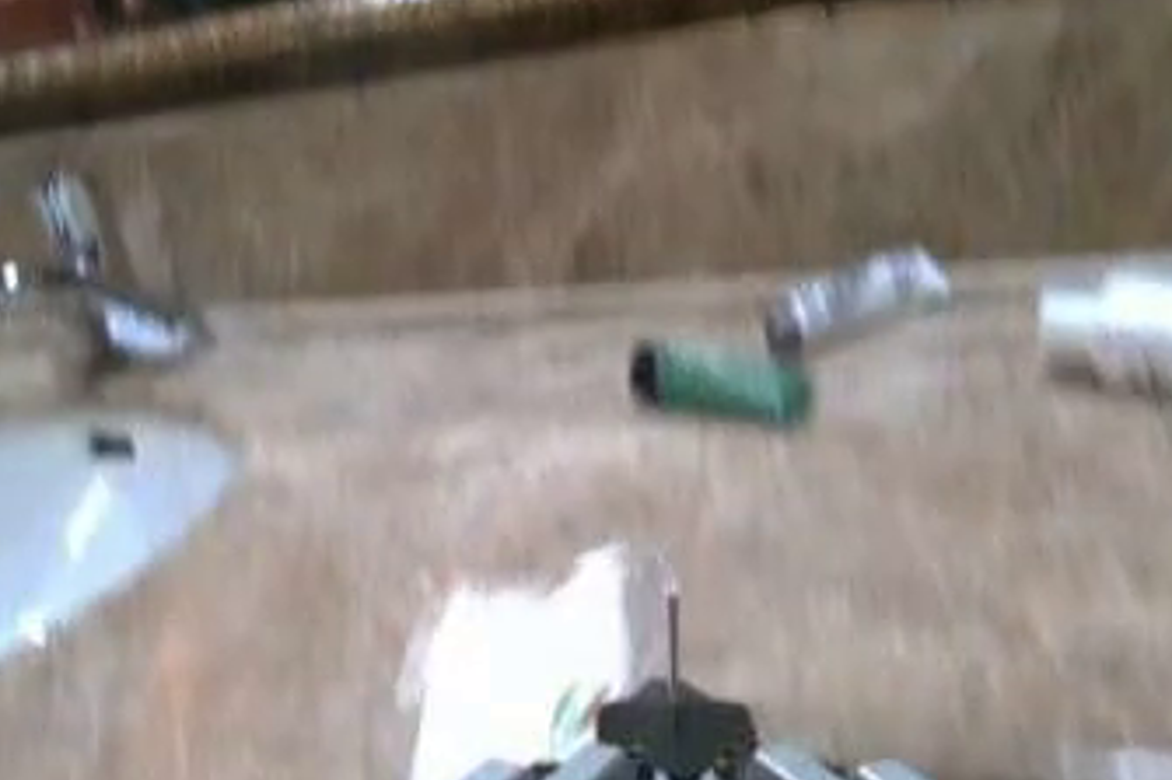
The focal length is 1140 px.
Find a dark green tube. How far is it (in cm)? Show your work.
Position in the image: (690, 383)
Endpoints: (630, 372), (810, 397)
Size in pixels = √((810 - 630)² + (397 - 372)²) = 182 px
True size ≈ 10.1 cm
Depth = focal length · true size / size in pixels = 1140 · 10.1 / 182 = 63.3 cm
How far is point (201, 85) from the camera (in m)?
0.899
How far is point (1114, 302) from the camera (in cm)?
55.6
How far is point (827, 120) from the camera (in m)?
0.722
